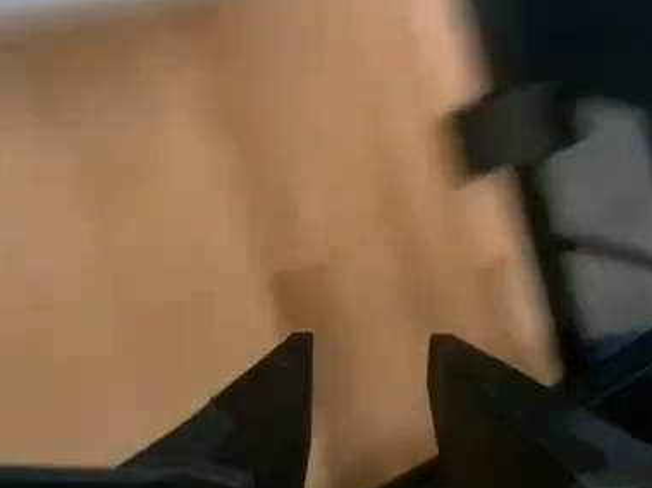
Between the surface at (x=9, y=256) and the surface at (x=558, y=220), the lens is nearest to the surface at (x=9, y=256).
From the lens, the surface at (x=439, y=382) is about 82 mm away.
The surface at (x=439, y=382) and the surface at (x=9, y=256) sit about 126 mm from each other.
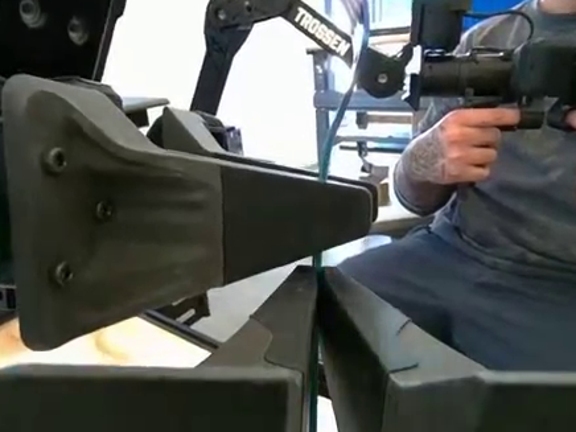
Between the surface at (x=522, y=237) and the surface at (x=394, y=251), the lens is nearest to the surface at (x=522, y=237).
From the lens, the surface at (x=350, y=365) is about 75 mm away.
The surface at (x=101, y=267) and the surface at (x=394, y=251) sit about 669 mm from each other.
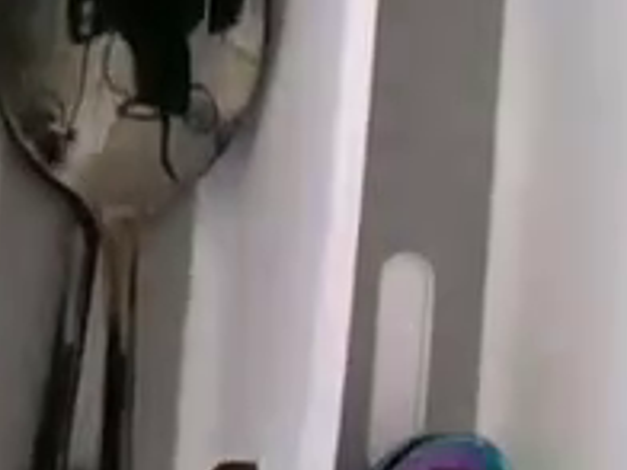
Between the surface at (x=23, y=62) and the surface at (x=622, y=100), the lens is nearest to the surface at (x=23, y=62).
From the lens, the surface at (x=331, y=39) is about 159 mm away.
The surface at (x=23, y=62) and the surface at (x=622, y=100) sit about 102 mm from each other.
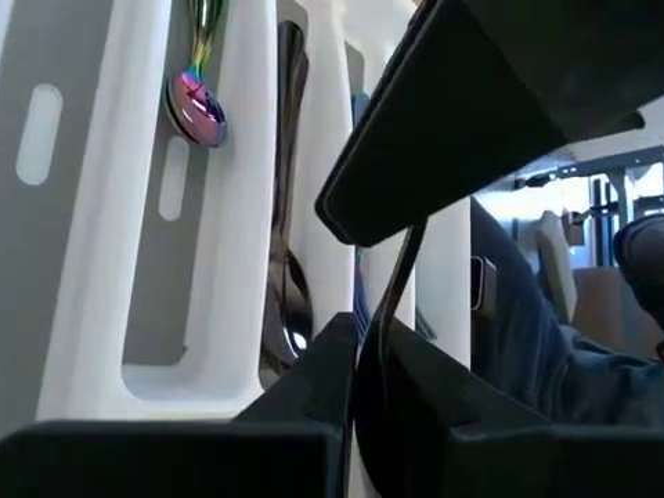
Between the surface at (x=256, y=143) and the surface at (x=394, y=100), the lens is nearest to the surface at (x=394, y=100).
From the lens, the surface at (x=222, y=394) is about 190 mm away.
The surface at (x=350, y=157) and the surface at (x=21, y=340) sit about 158 mm from each other.
